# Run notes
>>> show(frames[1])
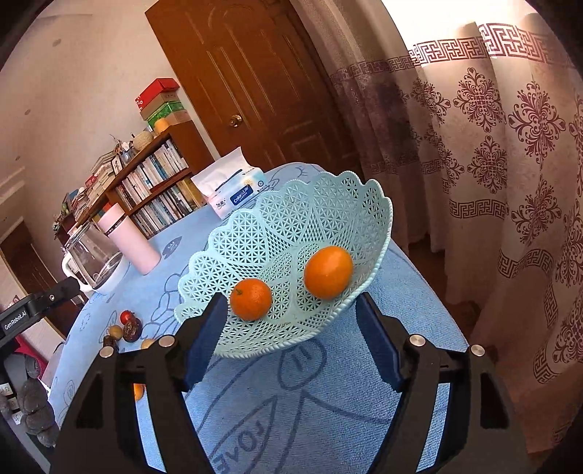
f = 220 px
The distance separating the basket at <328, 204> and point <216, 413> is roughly 9.1 inches.
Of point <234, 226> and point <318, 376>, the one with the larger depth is point <234, 226>.
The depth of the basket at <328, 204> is 9.4 inches.
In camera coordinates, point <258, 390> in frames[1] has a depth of 5.6 inches.
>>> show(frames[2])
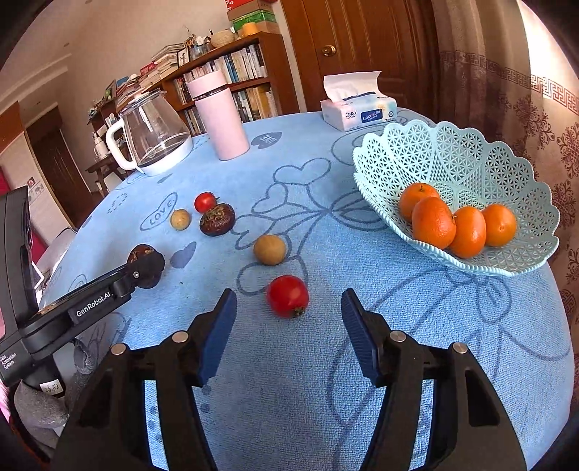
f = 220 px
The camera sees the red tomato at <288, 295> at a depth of 5.5 inches.
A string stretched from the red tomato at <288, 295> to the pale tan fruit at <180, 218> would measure 7.0 inches.
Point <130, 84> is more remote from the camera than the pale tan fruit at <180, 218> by 34.8 inches.
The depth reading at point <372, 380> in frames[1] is 4.5 inches.
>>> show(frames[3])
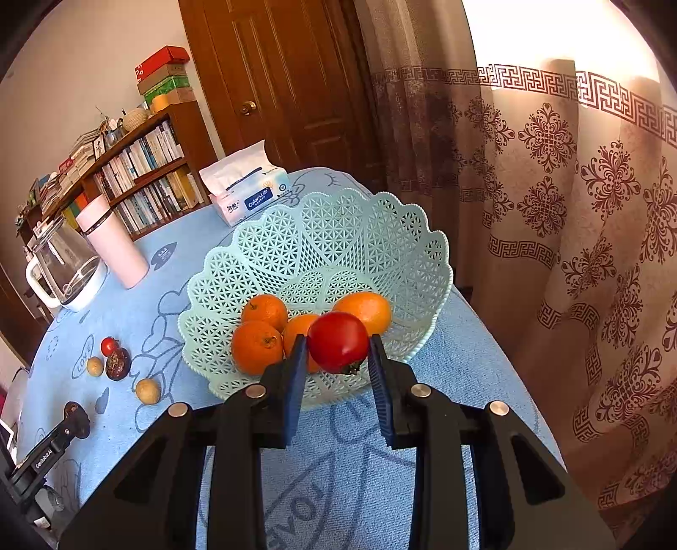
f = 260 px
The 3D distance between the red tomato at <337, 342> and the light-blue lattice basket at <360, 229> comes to 6.4 inches.
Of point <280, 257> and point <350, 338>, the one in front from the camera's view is point <350, 338>.
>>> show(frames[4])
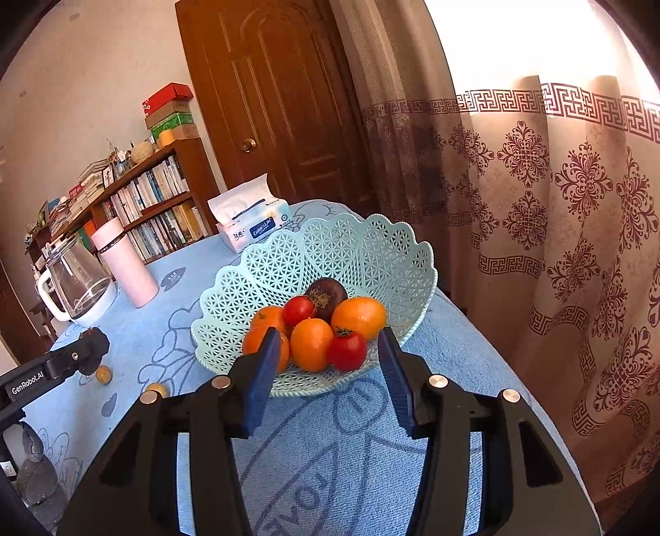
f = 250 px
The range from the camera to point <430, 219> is 34.2 inches.
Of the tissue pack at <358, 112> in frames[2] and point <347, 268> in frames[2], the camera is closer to point <347, 268> in frames[2].
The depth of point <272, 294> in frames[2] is 5.8 inches.
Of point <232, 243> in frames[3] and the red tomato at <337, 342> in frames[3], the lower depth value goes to the red tomato at <337, 342> in frames[3].
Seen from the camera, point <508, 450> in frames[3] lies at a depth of 1.8 inches.
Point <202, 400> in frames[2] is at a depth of 4.5 inches.
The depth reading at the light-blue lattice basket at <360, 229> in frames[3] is 9.9 inches.
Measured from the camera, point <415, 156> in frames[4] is 29.6 inches away.
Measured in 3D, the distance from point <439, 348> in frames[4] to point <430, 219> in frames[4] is 31.1 inches.
